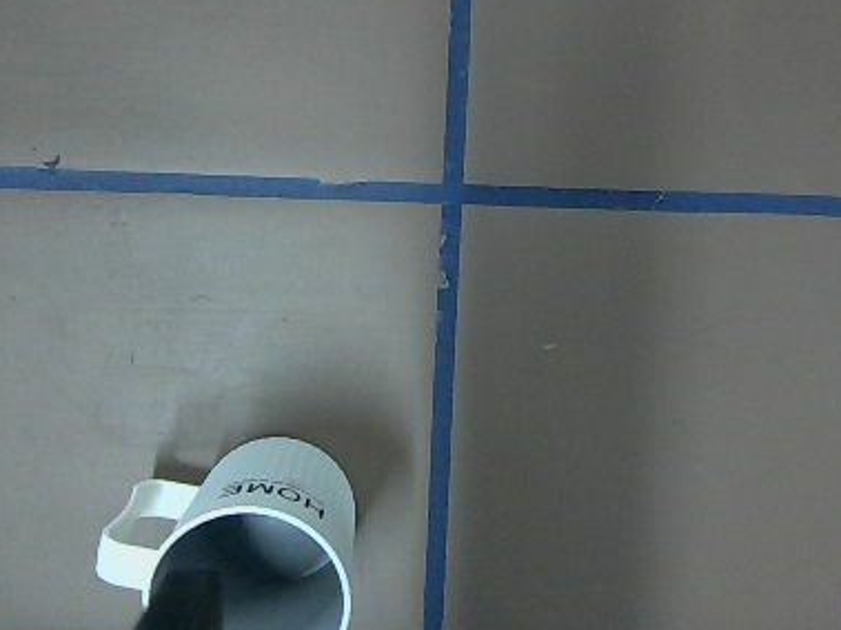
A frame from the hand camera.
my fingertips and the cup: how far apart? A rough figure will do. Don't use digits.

Thirty-eight centimetres

